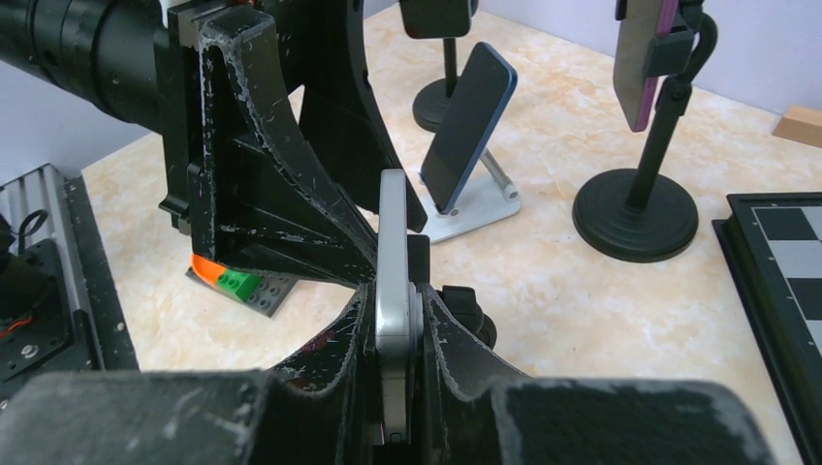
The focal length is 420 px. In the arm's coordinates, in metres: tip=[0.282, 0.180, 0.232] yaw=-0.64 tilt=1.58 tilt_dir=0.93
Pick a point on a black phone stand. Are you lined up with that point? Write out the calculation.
Black phone stand: at (635, 208)
Where the gripper would land if lowered straight down: (400, 293)
Error right in the image ≈ 0.192 m
Error up in the image ≈ 0.200 m
Image right, in the arm's axes = (cos(yaw), sin(yaw)) = (cos(-0.64), sin(-0.64)) = (0.802, -0.597)
Image up, in the arm's axes = (-sin(yaw), cos(yaw)) = (0.597, 0.802)
Move = error right · image right + error up · image up = 0.192 · (0.802, -0.597) + 0.200 · (0.597, 0.802) = (0.273, 0.046) m
New position = tip + move = (0.282, 0.180) + (0.273, 0.046) = (0.555, 0.226) m
Length of the move = √(0.273² + 0.046²) = 0.277 m
Lined up (within 0.02 m)? 0.277 ≥ 0.02, so no
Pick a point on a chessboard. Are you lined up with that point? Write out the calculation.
Chessboard: at (769, 234)
Where the gripper would land if lowered straight down: (400, 293)
Error right in the image ≈ 0.273 m
Error up in the image ≈ 0.140 m
Image right, in the arm's axes = (cos(yaw), sin(yaw)) = (cos(-0.64), sin(-0.64)) = (0.802, -0.597)
Image up, in the arm's axes = (-sin(yaw), cos(yaw)) = (0.597, 0.802)
Move = error right · image right + error up · image up = 0.273 · (0.802, -0.597) + 0.140 · (0.597, 0.802) = (0.303, -0.051) m
New position = tip + move = (0.282, 0.180) + (0.303, -0.051) = (0.585, 0.129) m
Length of the move = √(0.303² + (-0.051)²) = 0.307 m
Lined up (within 0.02 m)? 0.307 ≥ 0.02, so no
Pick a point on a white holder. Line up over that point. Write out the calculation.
White holder: at (489, 202)
Where the gripper would land if lowered straight down: (400, 293)
Error right in the image ≈ 0.056 m
Error up in the image ≈ 0.240 m
Image right, in the arm's axes = (cos(yaw), sin(yaw)) = (cos(-0.64), sin(-0.64)) = (0.802, -0.597)
Image up, in the arm's axes = (-sin(yaw), cos(yaw)) = (0.597, 0.802)
Move = error right · image right + error up · image up = 0.056 · (0.802, -0.597) + 0.240 · (0.597, 0.802) = (0.188, 0.159) m
New position = tip + move = (0.282, 0.180) + (0.188, 0.159) = (0.470, 0.339) m
Length of the move = √(0.188² + 0.159²) = 0.246 m
Lined up before moving (within 0.02 m)? 0.246 ≥ 0.02, so no
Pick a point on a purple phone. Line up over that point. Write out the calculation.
Purple phone: at (646, 23)
Where the gripper would land if lowered straight down: (400, 293)
Error right in the image ≈ 0.151 m
Error up in the image ≈ 0.186 m
Image right, in the arm's axes = (cos(yaw), sin(yaw)) = (cos(-0.64), sin(-0.64)) = (0.802, -0.597)
Image up, in the arm's axes = (-sin(yaw), cos(yaw)) = (0.597, 0.802)
Move = error right · image right + error up · image up = 0.151 · (0.802, -0.597) + 0.186 · (0.597, 0.802) = (0.232, 0.059) m
New position = tip + move = (0.282, 0.180) + (0.232, 0.059) = (0.514, 0.239) m
Length of the move = √(0.232² + 0.059²) = 0.239 m
Lined up before moving (within 0.02 m)? 0.239 ≥ 0.02, so no
